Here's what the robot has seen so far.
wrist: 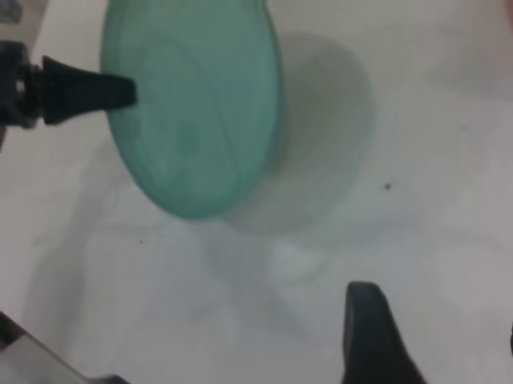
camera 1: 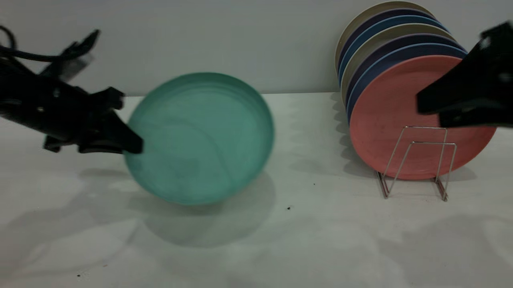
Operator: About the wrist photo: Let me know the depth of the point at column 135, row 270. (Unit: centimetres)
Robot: 52.9
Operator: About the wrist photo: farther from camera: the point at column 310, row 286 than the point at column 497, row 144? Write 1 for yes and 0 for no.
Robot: 1
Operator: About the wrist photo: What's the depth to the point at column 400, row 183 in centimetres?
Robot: 36.7
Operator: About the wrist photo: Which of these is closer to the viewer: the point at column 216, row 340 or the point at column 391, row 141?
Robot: point at column 391, row 141
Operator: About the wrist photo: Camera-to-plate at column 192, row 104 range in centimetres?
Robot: 39.0
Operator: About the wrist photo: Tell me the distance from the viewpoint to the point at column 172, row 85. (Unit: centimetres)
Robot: 39.7
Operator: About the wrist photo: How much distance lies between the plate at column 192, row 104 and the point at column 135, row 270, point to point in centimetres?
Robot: 22.2
